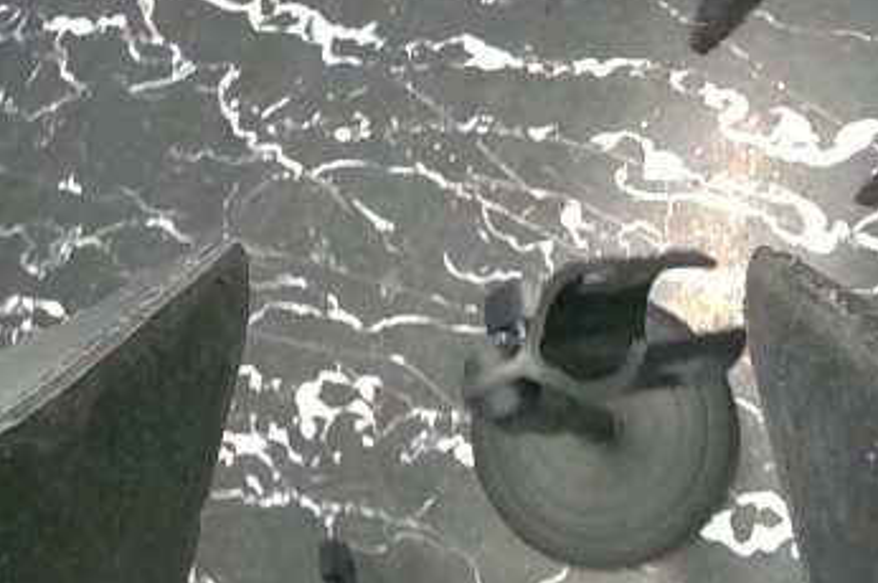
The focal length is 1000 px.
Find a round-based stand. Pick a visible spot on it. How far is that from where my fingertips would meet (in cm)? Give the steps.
Where the fingertips would meet: pixel (493, 271), depth ≈ 14.9 cm
Round-based stand: pixel (617, 503), depth ≈ 41.6 cm
Forward = object depth - fingertip depth = 41.6 - 14.9 = 26.7 cm
Right of the fingertips ≈ 4.9 cm
Down from the fingertips ≈ 13.0 cm
Distance = sqrt(forward^2 + right^2 + down^2) = sqrt(26.7^2 + 4.9^2 + 13.0^2) = 30.1 cm
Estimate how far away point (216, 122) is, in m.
0.542
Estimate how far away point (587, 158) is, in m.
0.480
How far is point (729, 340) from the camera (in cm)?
25.7
